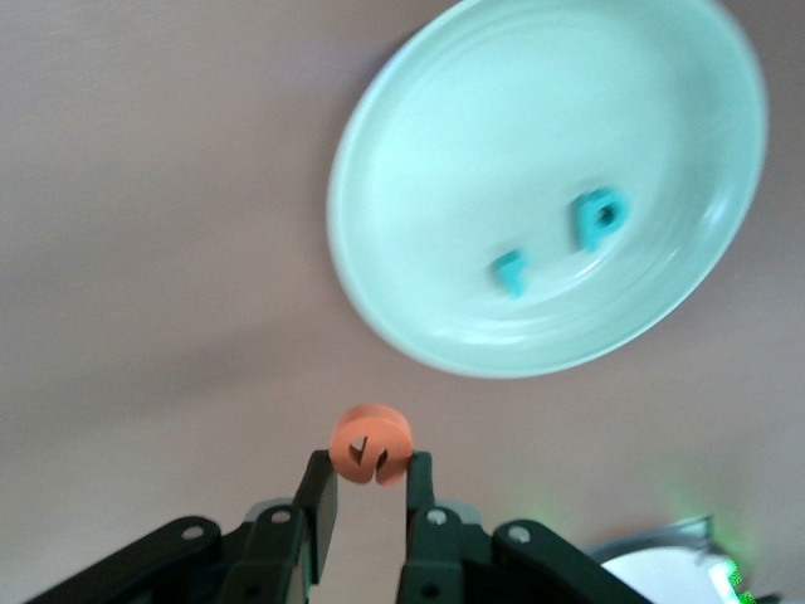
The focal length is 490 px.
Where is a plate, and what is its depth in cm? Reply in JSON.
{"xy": [518, 113], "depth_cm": 21.8}
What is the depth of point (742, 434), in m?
0.38
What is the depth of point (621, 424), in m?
0.36
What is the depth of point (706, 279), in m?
0.29
